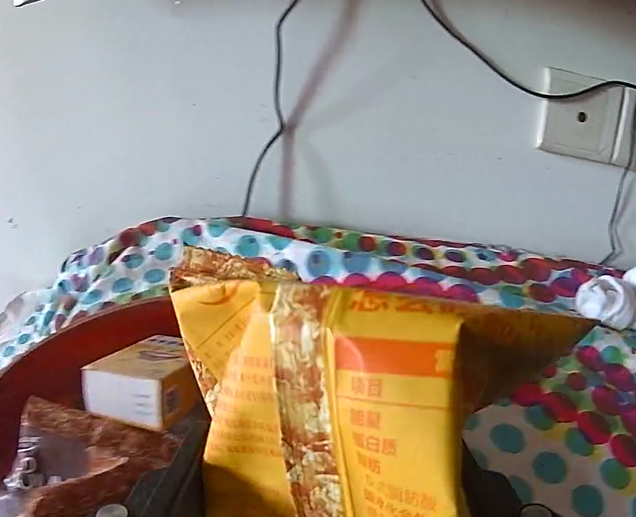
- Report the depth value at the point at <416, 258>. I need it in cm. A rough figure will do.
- 43 cm
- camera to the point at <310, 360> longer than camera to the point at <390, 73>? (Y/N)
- N
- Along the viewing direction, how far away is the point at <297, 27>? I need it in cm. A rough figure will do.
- 38 cm
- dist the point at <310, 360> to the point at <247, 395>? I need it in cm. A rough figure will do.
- 2 cm
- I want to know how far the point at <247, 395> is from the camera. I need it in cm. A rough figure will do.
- 9 cm
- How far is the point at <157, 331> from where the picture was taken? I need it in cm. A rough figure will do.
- 32 cm
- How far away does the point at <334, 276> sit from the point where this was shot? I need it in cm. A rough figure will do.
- 39 cm
